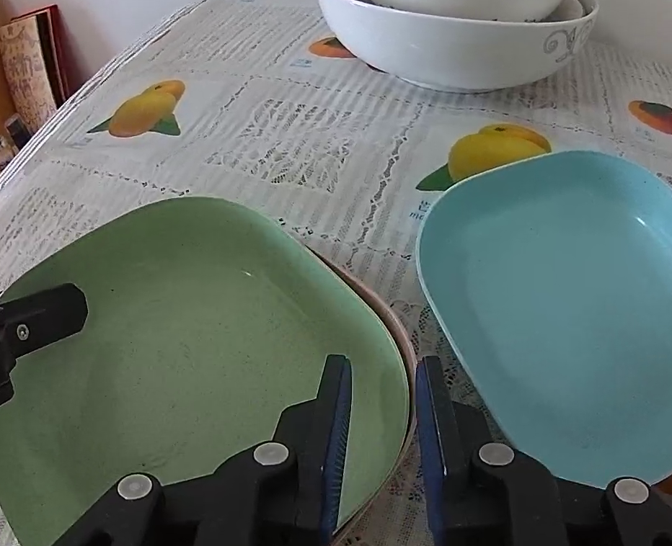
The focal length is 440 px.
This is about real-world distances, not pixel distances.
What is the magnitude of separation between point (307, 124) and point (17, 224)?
20.0cm

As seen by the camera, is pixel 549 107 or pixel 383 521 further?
pixel 549 107

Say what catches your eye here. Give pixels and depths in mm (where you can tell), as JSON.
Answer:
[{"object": "pink plate", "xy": [381, 302]}, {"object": "green square plate", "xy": [187, 342], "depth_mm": 162}, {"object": "blue square plate", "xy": [582, 307], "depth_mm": 166}]

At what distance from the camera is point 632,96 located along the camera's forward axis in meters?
0.26

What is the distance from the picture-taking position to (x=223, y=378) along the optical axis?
15.3 centimetres

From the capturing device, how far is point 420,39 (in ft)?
0.69

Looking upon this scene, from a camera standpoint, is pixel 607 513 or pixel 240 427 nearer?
pixel 607 513

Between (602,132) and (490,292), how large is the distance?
14.9 cm

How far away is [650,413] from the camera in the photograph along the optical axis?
0.446ft

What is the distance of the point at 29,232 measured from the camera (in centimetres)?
22.8

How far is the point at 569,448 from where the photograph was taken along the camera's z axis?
13.5cm

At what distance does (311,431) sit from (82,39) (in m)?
0.70

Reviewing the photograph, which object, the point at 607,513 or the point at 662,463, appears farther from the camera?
the point at 662,463

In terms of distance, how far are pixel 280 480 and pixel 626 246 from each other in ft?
0.61

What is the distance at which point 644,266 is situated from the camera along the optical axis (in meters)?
0.17

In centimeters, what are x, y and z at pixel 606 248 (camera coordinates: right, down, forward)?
(12.5, -1.1, 17.9)

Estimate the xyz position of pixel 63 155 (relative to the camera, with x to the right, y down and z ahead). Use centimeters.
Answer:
(-19.8, -8.0, 26.7)

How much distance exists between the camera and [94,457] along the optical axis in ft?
0.46
